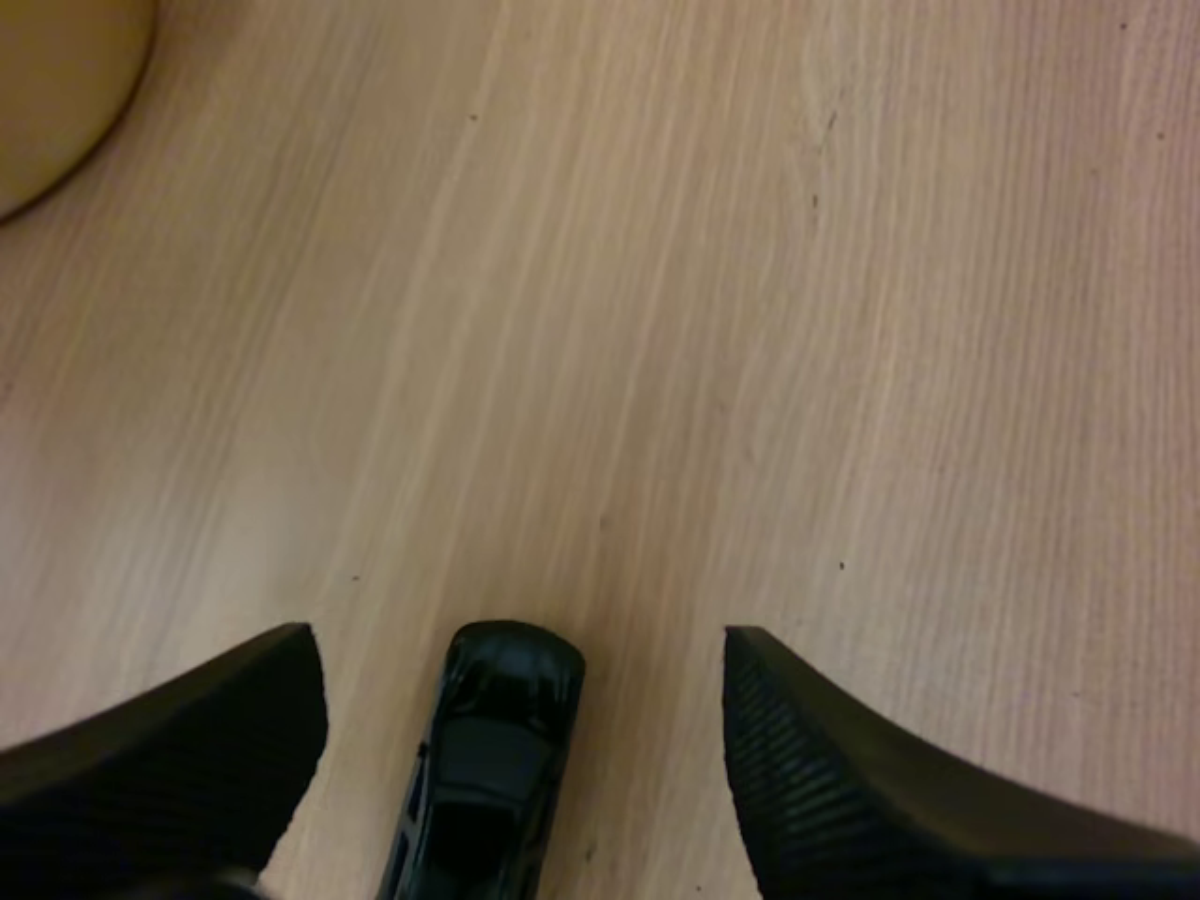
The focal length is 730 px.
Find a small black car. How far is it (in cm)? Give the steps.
Pixel: (484, 777)
Edges: (419, 752), (558, 790)
Apparent size = √((558 − 419)² + (790 − 752)²) = 144 px
True size ≈ 2.7 cm
Distance from the camera = focal length × true size ÷ apparent size = 730 × 2.7 ÷ 144 = 13.7 cm
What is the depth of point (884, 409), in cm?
16.5
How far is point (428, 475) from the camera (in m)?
0.158
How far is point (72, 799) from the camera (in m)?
0.063
